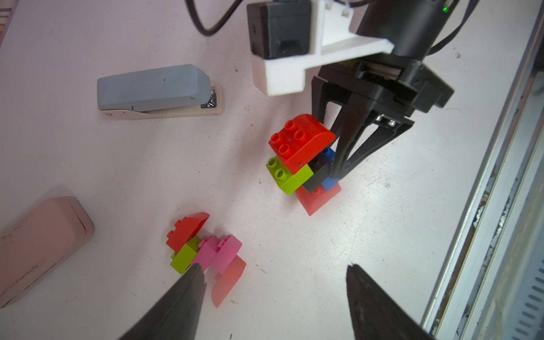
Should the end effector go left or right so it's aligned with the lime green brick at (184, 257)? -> left
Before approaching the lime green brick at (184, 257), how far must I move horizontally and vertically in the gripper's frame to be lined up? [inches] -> left 4.2, down 4.3
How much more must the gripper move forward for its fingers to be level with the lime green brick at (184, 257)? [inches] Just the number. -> 3.8
